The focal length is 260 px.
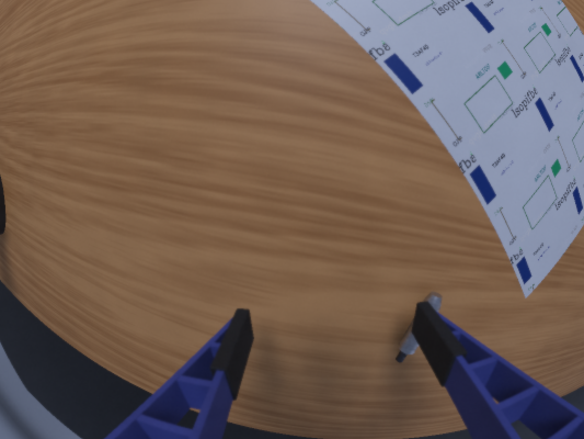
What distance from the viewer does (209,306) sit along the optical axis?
0.148 m

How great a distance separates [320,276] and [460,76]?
13.6 cm

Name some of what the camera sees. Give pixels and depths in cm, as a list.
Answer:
- plug [409, 340]: 12.9 cm

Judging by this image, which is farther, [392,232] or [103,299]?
[103,299]

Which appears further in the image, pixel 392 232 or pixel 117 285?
pixel 117 285

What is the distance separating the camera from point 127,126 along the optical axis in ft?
0.423

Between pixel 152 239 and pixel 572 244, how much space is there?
0.306 metres

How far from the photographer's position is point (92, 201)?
14.4 centimetres

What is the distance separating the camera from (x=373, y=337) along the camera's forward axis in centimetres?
14.1

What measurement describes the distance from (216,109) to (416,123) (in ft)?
0.341

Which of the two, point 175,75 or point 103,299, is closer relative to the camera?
point 175,75

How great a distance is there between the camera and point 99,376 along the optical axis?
1.184 m

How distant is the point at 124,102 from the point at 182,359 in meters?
0.184

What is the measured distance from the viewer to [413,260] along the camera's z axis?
0.128 metres

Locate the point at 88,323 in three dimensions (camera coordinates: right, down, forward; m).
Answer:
(-0.194, 0.099, 0.175)

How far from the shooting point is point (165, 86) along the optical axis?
0.121 m

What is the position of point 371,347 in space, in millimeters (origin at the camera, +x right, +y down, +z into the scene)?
(49, 82, 143)

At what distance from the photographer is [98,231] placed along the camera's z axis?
0.148 m
